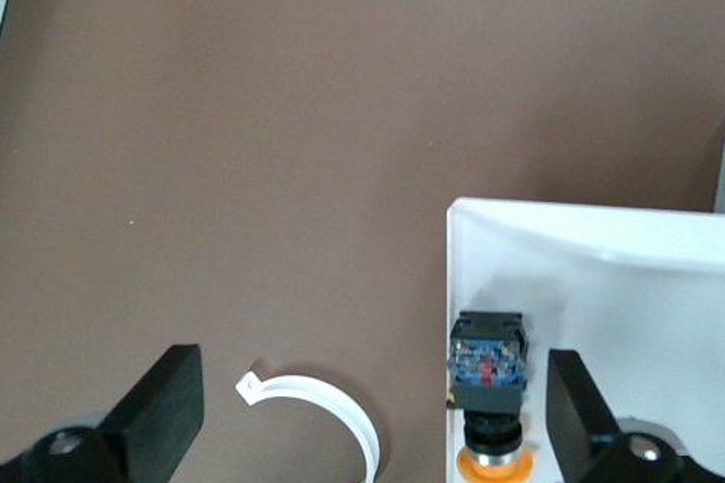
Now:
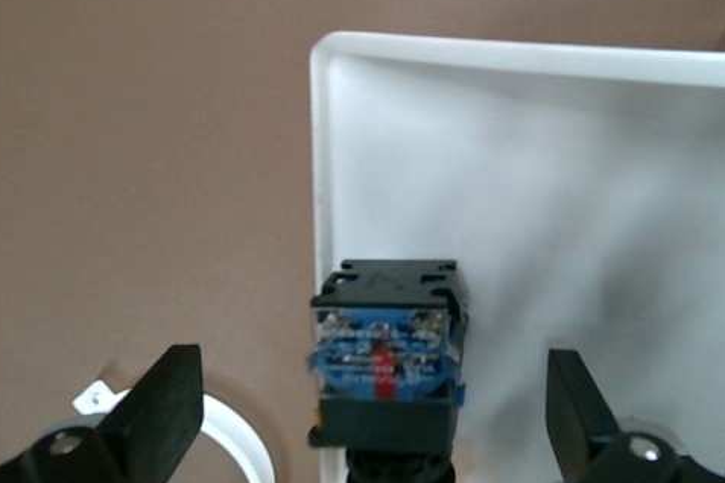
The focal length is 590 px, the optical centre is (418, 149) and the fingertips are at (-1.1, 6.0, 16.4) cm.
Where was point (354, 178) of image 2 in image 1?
[470, 270]
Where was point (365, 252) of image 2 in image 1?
[472, 307]
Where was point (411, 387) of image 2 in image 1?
[500, 380]
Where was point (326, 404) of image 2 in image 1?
[455, 387]
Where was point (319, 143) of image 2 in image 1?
[450, 253]
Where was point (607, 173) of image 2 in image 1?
[612, 265]
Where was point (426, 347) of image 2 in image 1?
[508, 359]
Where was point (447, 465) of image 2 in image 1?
[518, 422]
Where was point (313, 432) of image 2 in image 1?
[448, 401]
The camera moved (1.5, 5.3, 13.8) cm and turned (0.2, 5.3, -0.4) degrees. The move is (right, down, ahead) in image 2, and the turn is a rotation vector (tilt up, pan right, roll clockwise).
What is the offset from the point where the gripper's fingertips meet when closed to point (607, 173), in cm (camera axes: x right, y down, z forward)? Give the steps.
Same point in image 1: (612, 265)
Lens distortion: small
Corrected for the turn = (612, 265) rotated by (-0.2, -5.3, 0.4) degrees = (552, 265)
Disparity in y = 265 - 173 = 92 px
Pixels from centre = 265 - 149 = 116 px
Depth = (focal length * move down - pixels from centre * move ahead) / disparity = (590 * 5.3 - 116 * 13.8) / 92 = (3127 - 1600.8) / 92 = 1526.2 / 92 = 16.6 cm
Right of the camera = (x - centre x) * depth / focal length = (607 - 418) * 16.6 / 590 = 5.3 cm
Down from the camera = (y - centre y) * depth / focal length = (173 - 149) * 16.6 / 590 = 0.7 cm
From the fingertips = (right, down, depth) - fingertips = (5.3, 0.7, 16.6) - (-1.1, 6.0, 16.4) = (6.4, -5.3, 0.2) cm
Is that point where the fingertips would close? no
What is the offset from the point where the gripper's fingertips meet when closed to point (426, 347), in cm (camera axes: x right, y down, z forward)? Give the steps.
Same point in image 1: (508, 359)
Lens distortion: small, but the point shifts too little to triangulate reliably
Depth by eye ≈ 14.5 cm
Right of the camera = (x - centre x) * depth / focal length = (426 - 418) * 14.5 / 590 = 0.2 cm
Down from the camera = (y - centre y) * depth / focal length = (347 - 149) * 14.5 / 590 = 4.9 cm
From the fingertips = (right, down, depth) - fingertips = (0.2, 4.9, 14.5) - (-1.1, 6.0, 16.4) = (1.3, -1.1, -1.9) cm
Is that point where the fingertips would close? maybe
